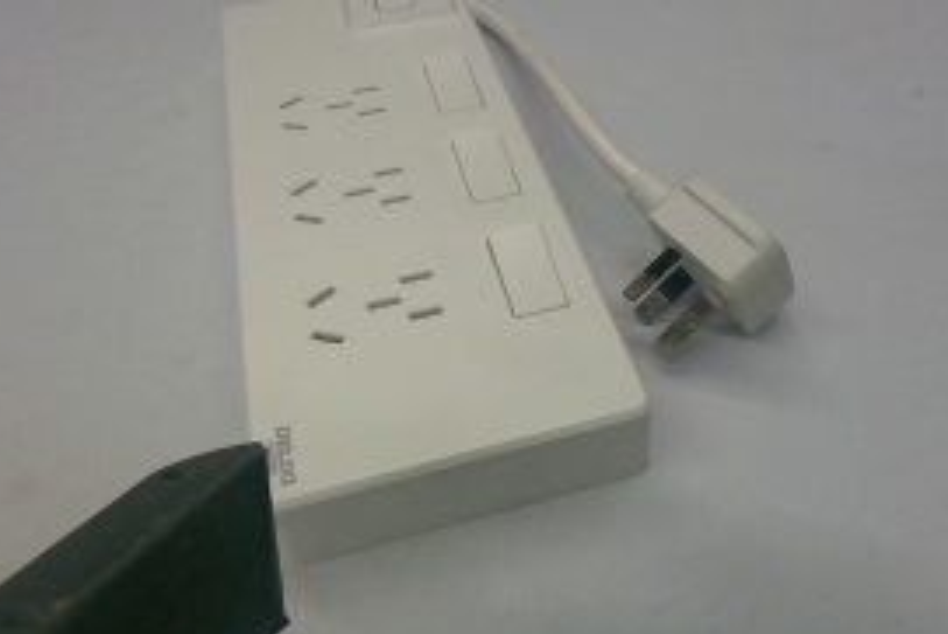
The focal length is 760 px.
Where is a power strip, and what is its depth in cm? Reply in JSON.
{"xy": [446, 394], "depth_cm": 16.8}
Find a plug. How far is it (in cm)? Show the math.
Pixel: (718, 264)
Opposite edges: (655, 201), (738, 327)
Size in the image = √((738 - 655)² + (327 - 201)²) = 151 px
Real size ≈ 3.9 cm
Distance = focal length · real size / size in the image = 760 · 3.9 / 151 = 19.6 cm
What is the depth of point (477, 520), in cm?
17.6
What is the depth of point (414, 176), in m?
0.212
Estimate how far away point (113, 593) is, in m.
0.063
